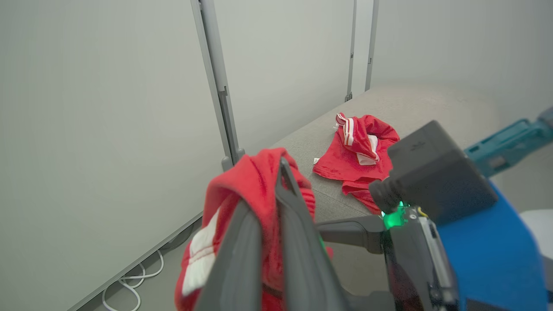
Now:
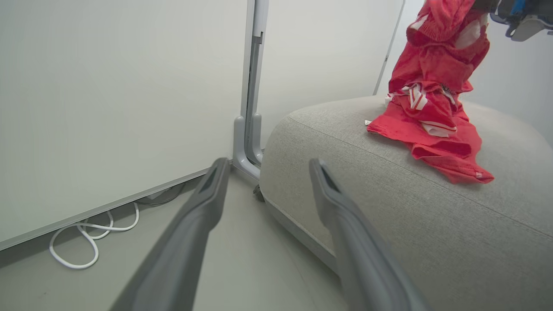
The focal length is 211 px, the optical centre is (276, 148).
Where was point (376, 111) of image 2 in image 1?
[325, 143]
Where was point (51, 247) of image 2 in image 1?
[104, 301]
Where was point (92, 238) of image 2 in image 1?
[132, 287]
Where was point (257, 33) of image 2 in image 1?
[221, 88]
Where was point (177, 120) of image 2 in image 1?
[173, 180]
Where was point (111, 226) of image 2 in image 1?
[144, 274]
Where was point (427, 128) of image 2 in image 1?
[359, 158]
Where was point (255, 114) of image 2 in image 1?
[238, 149]
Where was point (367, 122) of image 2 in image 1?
[315, 160]
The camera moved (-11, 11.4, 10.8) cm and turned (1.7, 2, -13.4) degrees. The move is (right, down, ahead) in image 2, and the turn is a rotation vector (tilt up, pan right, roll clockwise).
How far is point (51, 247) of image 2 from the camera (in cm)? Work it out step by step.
Match in image 1: (104, 301)
Lens distortion: too large to triangulate
Depth by eye: about 45.6 cm
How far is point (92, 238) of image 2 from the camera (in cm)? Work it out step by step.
Match in image 1: (132, 287)
Lens distortion: too large to triangulate
Depth by eye: about 49.4 cm
